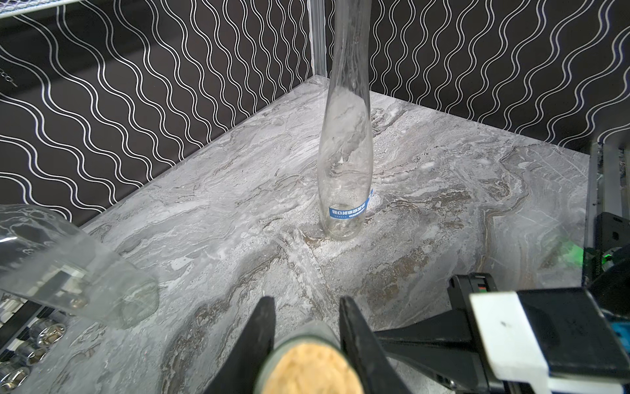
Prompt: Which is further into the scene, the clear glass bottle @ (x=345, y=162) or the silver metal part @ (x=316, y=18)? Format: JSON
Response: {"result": "silver metal part"}

